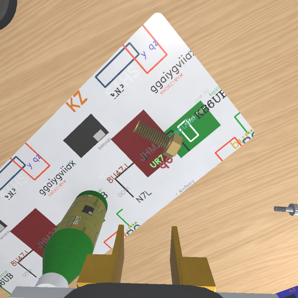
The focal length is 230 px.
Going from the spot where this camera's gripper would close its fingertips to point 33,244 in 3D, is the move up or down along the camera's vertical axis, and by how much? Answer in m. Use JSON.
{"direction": "down", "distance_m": 0.110}

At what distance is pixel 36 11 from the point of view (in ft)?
0.996

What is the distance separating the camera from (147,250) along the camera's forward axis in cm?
40.5

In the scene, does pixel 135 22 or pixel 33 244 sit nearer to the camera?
pixel 135 22

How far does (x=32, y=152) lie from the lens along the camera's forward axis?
0.357 metres

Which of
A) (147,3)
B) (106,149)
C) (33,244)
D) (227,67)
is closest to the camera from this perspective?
(147,3)

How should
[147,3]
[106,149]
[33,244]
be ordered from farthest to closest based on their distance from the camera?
1. [33,244]
2. [106,149]
3. [147,3]

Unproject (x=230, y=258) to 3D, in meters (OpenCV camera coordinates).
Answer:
(0.143, 0.193, 0.409)

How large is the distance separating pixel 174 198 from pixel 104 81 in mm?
210

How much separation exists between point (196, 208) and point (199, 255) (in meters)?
0.091

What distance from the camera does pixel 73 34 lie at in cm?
31.1

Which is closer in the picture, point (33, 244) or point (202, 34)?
point (202, 34)

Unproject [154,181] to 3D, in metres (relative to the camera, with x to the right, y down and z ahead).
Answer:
(0.010, 0.051, 0.369)

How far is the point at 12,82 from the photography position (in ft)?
1.078

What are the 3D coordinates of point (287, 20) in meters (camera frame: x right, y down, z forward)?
(0.182, -0.168, 0.306)

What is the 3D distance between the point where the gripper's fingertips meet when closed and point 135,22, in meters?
0.279

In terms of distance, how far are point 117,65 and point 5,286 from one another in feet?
1.446

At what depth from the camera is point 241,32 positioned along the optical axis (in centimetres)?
31.0

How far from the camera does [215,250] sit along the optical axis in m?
0.405

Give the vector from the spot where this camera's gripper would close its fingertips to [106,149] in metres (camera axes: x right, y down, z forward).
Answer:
(-0.063, -0.054, 0.217)

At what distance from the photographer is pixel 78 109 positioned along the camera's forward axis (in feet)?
1.109

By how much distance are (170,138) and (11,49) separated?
25.0 centimetres

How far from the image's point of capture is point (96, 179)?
36.8 centimetres

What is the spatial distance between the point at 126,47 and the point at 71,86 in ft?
0.308

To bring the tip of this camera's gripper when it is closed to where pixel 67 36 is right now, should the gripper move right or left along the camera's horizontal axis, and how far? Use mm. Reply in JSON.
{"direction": "left", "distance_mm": 108}

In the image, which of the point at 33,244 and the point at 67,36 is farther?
the point at 33,244

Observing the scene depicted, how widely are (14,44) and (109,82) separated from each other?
136 mm
